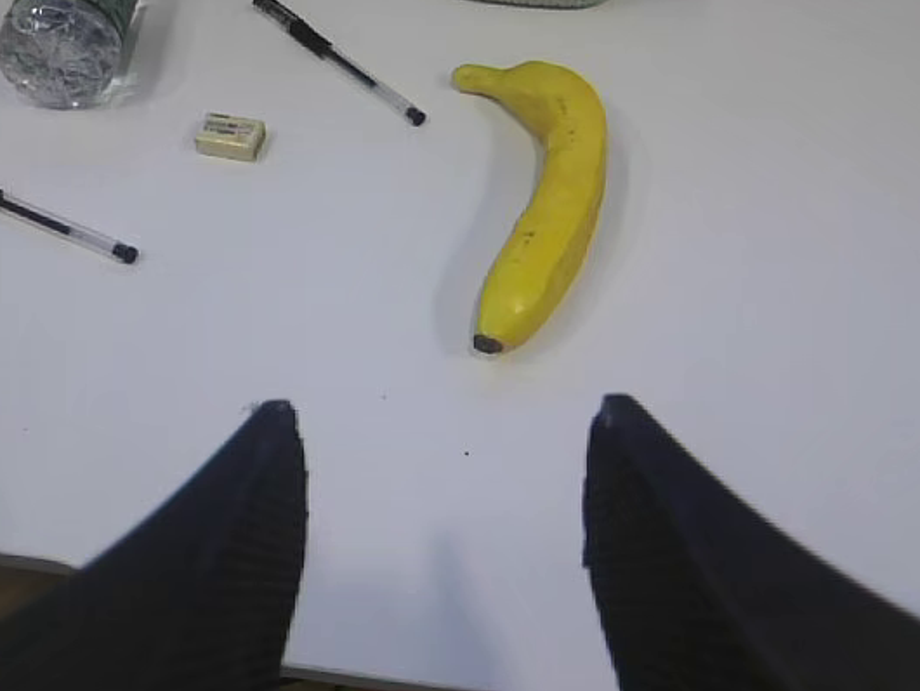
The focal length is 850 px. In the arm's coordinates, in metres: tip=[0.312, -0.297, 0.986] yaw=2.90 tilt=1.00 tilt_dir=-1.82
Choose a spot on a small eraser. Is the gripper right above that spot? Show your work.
Small eraser: pixel (231, 138)
Where the gripper would land: (422, 651)
Error right in the picture ≈ -0.101 m
Error up in the picture ≈ 0.251 m
Picture right, in the arm's axes = (cos(yaw), sin(yaw)) = (cos(2.90), sin(2.90)) = (-0.971, 0.239)
Picture up, in the arm's axes = (-sin(yaw), cos(yaw)) = (-0.239, -0.971)
Move = error right * picture right + error up * picture up = -0.101 * (-0.971, 0.239) + 0.251 * (-0.239, -0.971) = (0.038, -0.268) m
Goal = tip + move = (0.312, -0.297) + (0.038, -0.268) = (0.350, -0.565) m
Distance to move = sqrt(0.038^2 + (-0.268)^2) = 0.271 m
Lined up (within 0.02 m)? 0.271 >= 0.02, so no
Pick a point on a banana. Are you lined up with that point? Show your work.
Banana: pixel (552, 101)
Where the gripper would land: (422, 651)
Error right in the picture ≈ 0.069 m
Error up in the picture ≈ 0.257 m
Picture right, in the arm's axes = (cos(yaw), sin(yaw)) = (cos(2.90), sin(2.90)) = (-0.971, 0.239)
Picture up, in the arm's axes = (-sin(yaw), cos(yaw)) = (-0.239, -0.971)
Move = error right * picture right + error up * picture up = 0.069 * (-0.971, 0.239) + 0.257 * (-0.239, -0.971) = (-0.128, -0.233) m
Goal = tip + move = (0.312, -0.297) + (-0.128, -0.233) = (0.184, -0.530) m
Distance to move = sqrt((-0.128)^2 + (-0.233)^2) = 0.266 m
Lined up (within 0.02 m)? 0.266 >= 0.02, so no
